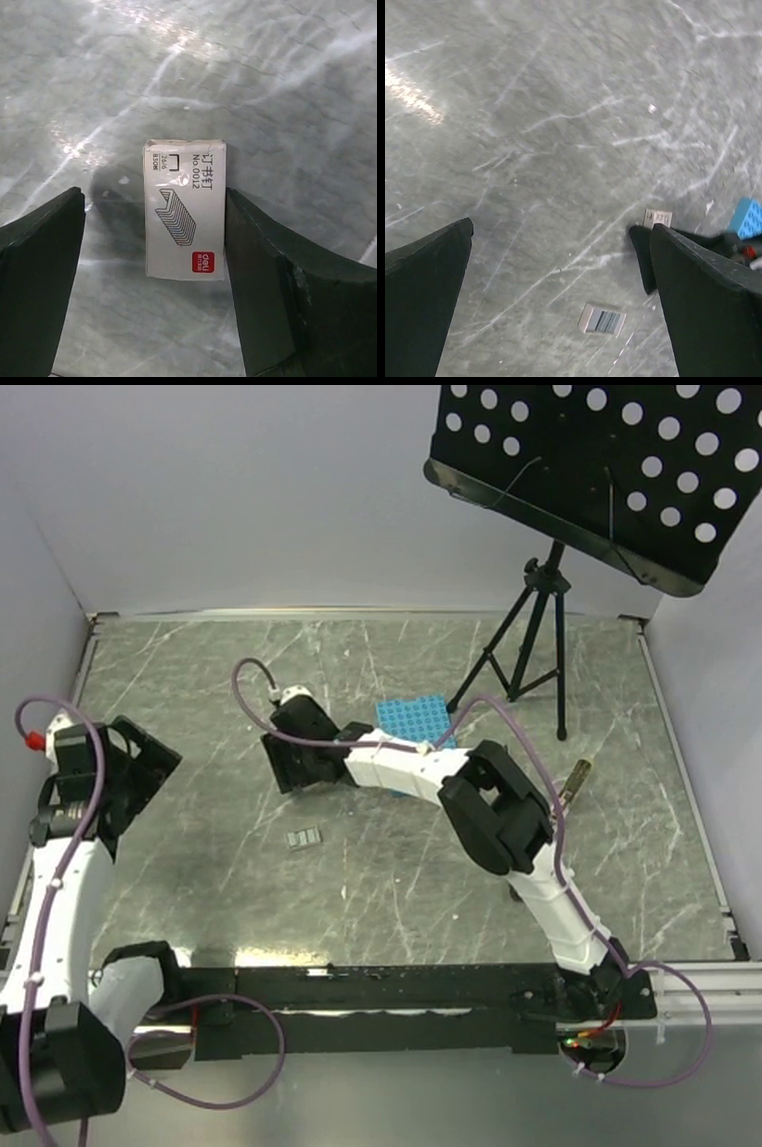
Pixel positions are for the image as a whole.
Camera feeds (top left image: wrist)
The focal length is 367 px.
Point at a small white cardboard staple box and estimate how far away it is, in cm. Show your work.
Position in the image: (184, 208)
Edge pixels: (184, 141), (184, 280)
Apparent size = 280 - 141 = 139 px
Actual size ~ 5.4 cm
Distance = focal length * actual size / apparent size = 367 * 5.4 / 139 = 14.3 cm
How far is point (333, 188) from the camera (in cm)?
14.4
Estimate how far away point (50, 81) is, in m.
0.154
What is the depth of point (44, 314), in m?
0.102
